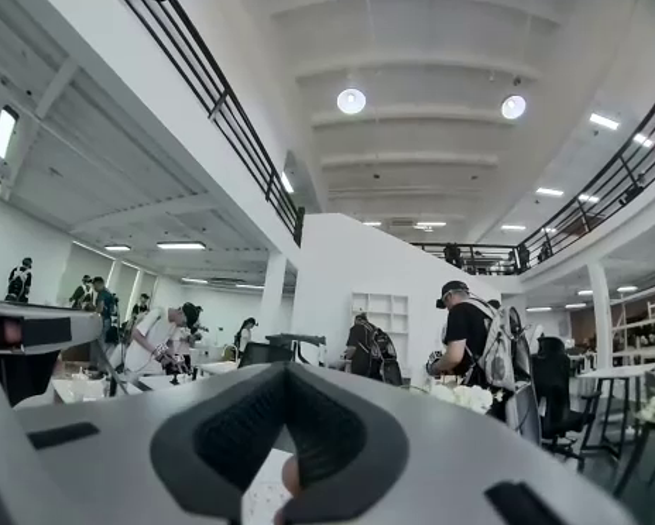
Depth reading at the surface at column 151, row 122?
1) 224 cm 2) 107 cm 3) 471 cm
2
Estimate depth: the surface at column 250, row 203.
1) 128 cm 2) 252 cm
2
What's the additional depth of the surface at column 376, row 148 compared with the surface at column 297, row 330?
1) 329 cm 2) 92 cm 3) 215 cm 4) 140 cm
3
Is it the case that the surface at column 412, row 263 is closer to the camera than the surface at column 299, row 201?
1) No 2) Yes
2
